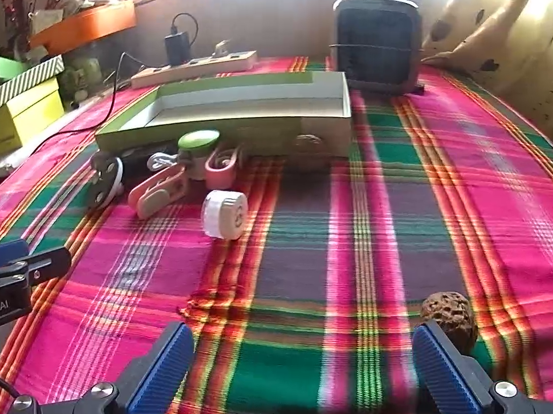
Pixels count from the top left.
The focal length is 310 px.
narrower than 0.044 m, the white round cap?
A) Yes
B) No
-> A
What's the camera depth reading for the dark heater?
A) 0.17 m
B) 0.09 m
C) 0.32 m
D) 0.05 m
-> C
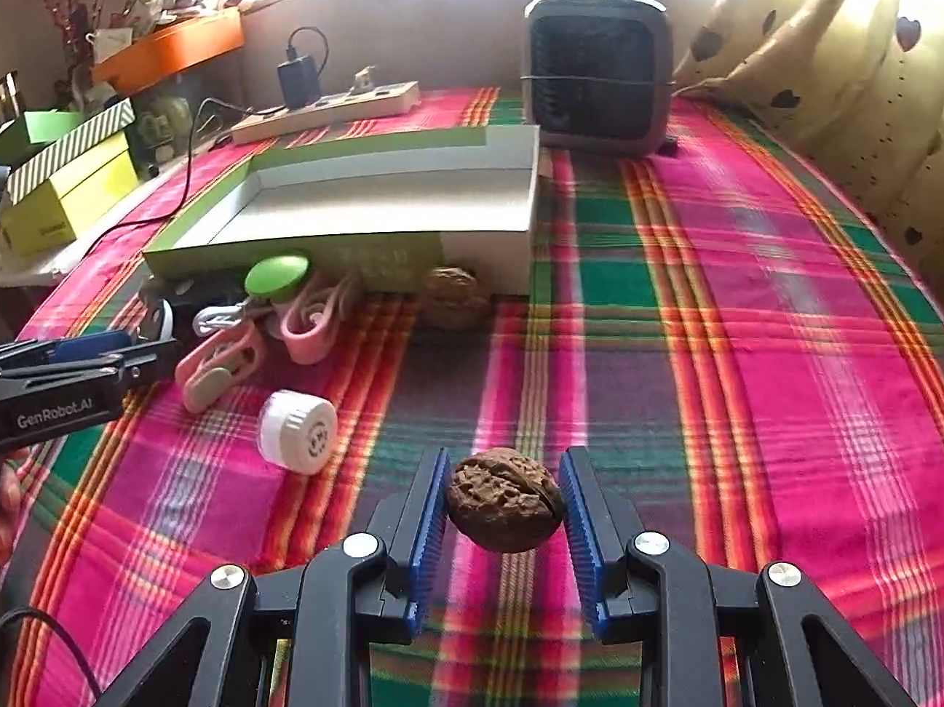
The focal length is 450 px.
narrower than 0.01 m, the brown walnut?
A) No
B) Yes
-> A
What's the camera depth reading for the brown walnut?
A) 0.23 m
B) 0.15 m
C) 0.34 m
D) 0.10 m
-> D
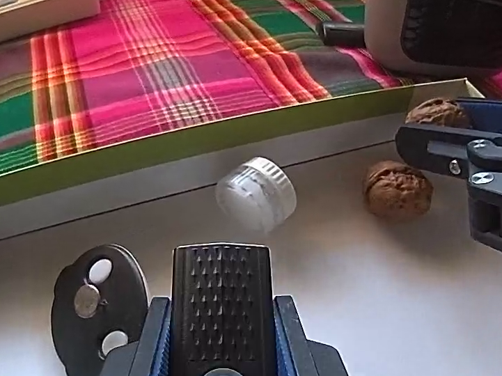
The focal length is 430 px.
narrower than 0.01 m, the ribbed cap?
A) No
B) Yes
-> A
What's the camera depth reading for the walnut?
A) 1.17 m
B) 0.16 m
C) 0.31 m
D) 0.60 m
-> B
